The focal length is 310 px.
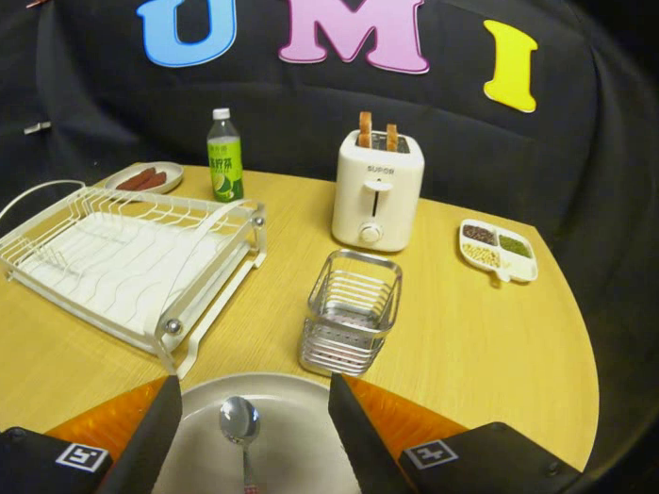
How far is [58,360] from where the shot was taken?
0.718 feet

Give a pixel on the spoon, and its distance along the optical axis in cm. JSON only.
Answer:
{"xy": [246, 466], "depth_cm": 18.1}

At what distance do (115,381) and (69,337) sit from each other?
0.10m

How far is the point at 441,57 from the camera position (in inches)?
21.94

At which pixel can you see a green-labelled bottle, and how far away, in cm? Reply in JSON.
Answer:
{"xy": [224, 156], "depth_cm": 49.6}

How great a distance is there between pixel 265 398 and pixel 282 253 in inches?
10.30

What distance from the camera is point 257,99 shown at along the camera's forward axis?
667 millimetres

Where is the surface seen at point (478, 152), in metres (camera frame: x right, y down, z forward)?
(0.394, -0.274, 0.693)

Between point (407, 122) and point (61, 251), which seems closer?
point (61, 251)

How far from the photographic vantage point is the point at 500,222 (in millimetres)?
639

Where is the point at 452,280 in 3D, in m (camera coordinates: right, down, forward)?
(0.186, 0.054, 0.437)

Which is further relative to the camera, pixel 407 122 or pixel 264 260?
pixel 407 122

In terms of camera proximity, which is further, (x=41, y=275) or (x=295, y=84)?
(x=295, y=84)

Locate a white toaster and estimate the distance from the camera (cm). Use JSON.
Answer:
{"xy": [377, 189], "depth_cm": 40.2}

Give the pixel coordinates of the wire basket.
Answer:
(351, 313)

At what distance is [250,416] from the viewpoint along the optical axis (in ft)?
0.70

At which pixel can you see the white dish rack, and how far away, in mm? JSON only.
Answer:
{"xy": [124, 263], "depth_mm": 376}

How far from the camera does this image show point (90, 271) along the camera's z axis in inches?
13.76

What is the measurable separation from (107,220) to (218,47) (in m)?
0.55

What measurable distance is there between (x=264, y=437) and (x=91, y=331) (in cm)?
24.2

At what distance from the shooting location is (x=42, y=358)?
21.2cm

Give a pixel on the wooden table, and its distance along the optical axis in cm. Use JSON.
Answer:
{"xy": [478, 353], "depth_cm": 32.2}

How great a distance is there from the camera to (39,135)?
621mm
